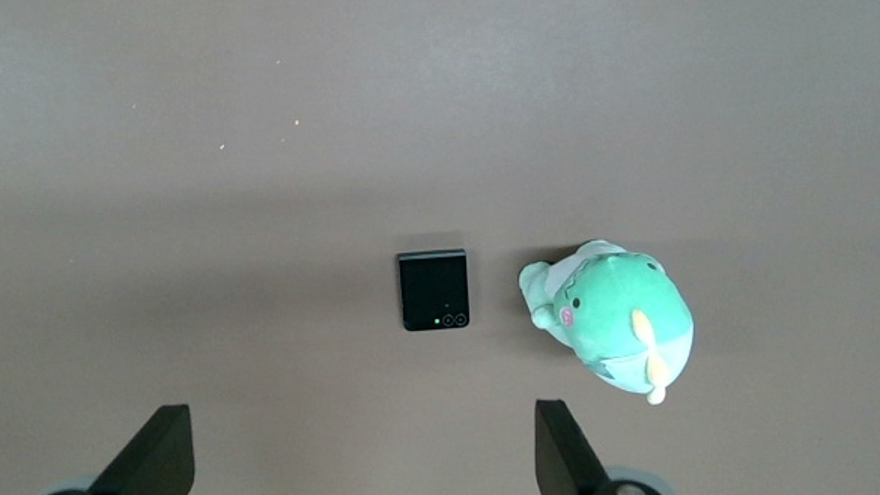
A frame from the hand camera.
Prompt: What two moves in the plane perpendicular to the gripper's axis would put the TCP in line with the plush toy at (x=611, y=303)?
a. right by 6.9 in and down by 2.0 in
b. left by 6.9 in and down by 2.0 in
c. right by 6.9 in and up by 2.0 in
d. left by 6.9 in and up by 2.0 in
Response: a

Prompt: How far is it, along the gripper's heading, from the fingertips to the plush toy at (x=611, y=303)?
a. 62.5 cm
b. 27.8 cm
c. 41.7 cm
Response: b

